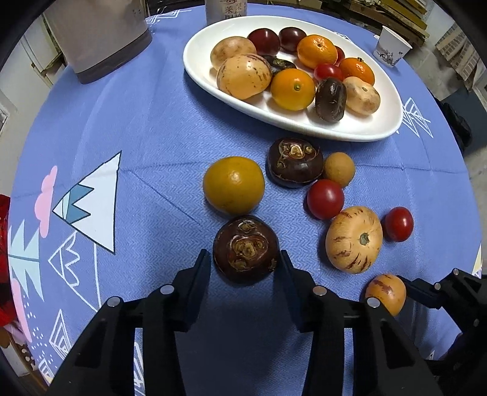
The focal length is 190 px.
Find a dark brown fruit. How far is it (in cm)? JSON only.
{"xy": [246, 245], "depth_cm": 10.4}
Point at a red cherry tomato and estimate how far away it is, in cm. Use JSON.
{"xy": [325, 198], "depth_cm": 11.5}
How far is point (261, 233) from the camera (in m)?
0.11
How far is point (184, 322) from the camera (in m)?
0.06
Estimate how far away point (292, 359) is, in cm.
10.6
